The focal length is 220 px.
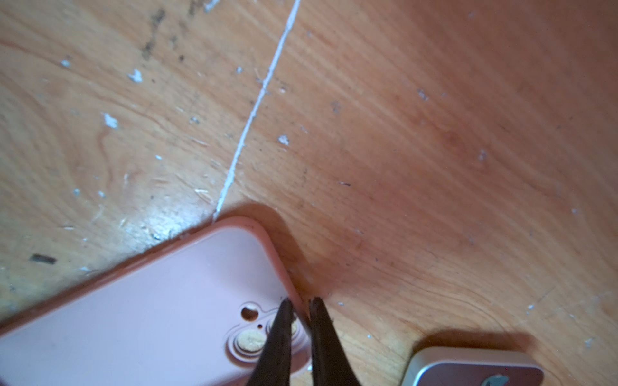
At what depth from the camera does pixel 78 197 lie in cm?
8.5

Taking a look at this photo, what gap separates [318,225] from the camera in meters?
0.095

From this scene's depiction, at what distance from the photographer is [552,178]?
0.097 meters

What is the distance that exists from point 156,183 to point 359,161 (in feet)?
0.266

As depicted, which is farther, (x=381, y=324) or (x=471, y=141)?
(x=381, y=324)

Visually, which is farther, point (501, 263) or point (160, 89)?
point (501, 263)

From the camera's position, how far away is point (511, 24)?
8.0 cm

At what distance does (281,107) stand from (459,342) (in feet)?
0.485

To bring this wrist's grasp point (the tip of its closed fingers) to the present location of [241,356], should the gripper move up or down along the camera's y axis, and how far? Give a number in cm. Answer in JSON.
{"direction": "down", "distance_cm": 2.8}

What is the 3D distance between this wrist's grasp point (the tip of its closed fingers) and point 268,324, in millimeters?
20

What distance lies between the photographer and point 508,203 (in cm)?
9.9

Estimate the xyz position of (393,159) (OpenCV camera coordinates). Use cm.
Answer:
(3.8, -1.1, 9.0)

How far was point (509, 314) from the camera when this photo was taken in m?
0.116

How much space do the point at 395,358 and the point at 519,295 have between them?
0.072 meters

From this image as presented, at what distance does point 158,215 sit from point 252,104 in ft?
0.188

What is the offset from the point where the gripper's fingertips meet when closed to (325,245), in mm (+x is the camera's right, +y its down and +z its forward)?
(12, -26, 3)

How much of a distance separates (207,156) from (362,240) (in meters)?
0.074

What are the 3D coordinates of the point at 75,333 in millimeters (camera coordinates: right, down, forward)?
(-101, 61, 97)

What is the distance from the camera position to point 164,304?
0.314ft

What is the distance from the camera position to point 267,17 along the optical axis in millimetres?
74

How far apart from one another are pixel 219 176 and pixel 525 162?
0.429 ft

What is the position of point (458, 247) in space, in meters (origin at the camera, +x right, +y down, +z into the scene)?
(0.075, 0.027, 0.103)

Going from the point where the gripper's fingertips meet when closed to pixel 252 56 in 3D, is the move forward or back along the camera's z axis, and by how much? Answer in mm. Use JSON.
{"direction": "back", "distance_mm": 18}

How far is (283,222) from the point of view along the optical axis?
93 millimetres

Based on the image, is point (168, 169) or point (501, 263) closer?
point (168, 169)
